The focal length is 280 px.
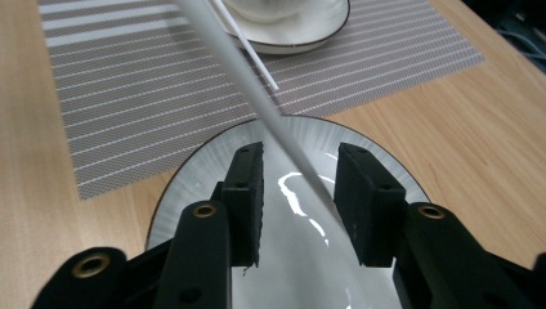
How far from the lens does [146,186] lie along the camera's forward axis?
199 mm

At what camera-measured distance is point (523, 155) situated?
0.909 ft

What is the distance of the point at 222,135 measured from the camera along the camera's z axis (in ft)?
0.599

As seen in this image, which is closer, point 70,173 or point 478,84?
point 70,173

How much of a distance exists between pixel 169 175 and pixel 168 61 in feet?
0.380

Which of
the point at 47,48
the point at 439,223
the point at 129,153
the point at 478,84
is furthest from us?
the point at 478,84

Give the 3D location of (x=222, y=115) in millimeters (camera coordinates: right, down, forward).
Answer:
(-43, -33, 238)

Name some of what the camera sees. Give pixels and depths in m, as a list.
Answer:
- plate [193,174]: 0.173 m
- thin white stick [254,54]: 0.223 m

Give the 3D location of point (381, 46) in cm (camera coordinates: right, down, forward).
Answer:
(12.6, -12.3, 32.0)

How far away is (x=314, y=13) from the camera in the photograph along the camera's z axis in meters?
0.313

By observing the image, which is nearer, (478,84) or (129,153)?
(129,153)

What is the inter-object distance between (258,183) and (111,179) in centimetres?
15.6

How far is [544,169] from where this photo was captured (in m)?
0.273

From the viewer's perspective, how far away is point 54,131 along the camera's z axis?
206mm

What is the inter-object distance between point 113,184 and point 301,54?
212mm

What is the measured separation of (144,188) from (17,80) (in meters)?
0.142

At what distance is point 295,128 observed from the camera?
203 millimetres

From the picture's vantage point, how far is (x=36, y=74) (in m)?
0.227
